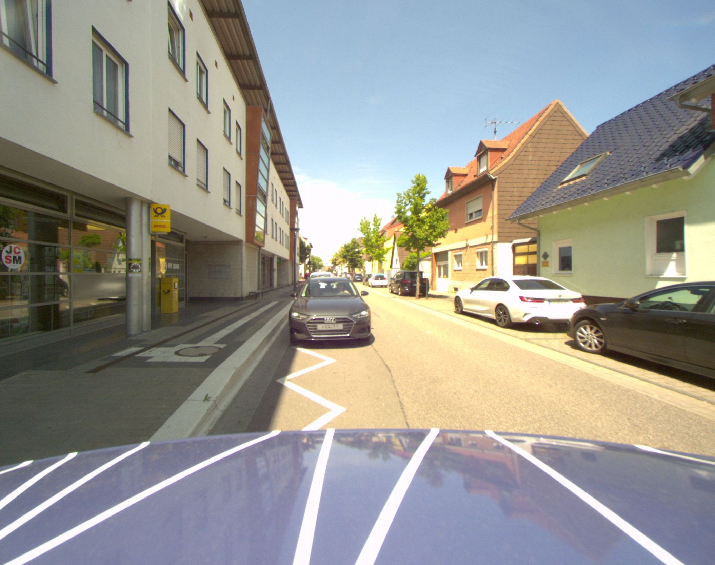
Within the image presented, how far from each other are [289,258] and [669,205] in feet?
98.8

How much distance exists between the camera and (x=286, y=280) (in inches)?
1367

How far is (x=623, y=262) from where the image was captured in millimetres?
10715

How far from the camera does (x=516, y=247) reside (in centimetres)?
1751

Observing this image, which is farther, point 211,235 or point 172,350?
point 211,235

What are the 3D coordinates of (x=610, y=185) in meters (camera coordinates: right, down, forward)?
(7.79, -3.02, 10.28)

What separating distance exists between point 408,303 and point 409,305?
941mm

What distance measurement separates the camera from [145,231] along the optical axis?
6822 mm

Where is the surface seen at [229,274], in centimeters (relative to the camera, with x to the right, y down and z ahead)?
(-639, -40, 1479)

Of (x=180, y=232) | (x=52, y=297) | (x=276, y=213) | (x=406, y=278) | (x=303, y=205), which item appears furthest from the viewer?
(x=303, y=205)

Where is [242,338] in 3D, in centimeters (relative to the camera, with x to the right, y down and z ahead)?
(-271, 132, 704)

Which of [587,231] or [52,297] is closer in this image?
[52,297]

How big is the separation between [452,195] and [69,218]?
21192 mm

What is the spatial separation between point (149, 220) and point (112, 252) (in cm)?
662

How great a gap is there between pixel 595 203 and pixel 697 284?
3470 mm

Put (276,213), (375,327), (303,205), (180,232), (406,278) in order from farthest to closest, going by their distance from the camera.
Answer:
(303,205) > (276,213) > (406,278) > (180,232) > (375,327)

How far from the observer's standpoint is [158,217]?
6.77m

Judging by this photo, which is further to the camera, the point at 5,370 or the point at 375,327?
the point at 375,327

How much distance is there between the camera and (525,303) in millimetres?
8157

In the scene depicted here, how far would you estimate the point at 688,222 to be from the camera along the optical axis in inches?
351

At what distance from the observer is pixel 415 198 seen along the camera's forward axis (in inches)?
709

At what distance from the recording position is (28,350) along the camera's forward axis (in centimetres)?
493

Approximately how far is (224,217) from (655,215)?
46.5 feet
